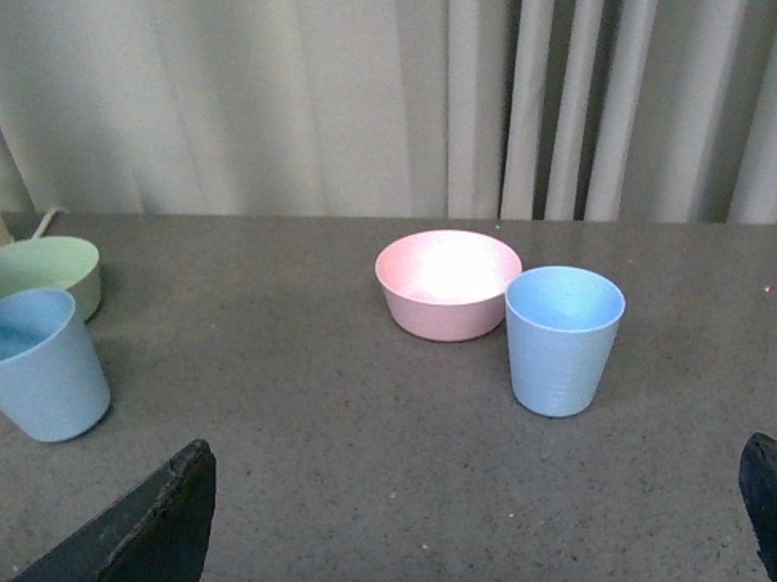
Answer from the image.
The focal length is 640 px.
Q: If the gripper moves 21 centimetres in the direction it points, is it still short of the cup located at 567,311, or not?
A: Yes
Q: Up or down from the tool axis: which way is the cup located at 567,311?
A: down
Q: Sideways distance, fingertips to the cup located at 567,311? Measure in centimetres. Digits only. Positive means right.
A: +9.3
